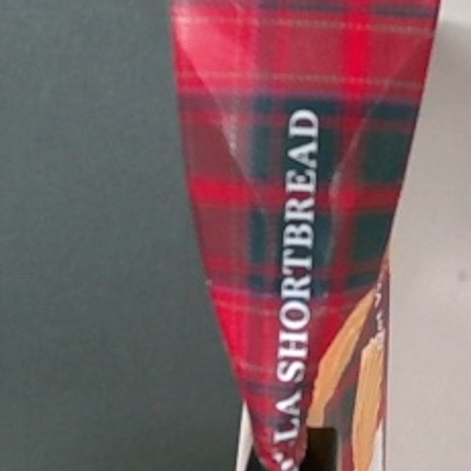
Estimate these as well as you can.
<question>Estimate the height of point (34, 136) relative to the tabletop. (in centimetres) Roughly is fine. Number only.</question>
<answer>0</answer>
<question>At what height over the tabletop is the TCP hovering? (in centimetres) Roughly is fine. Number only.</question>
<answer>11</answer>
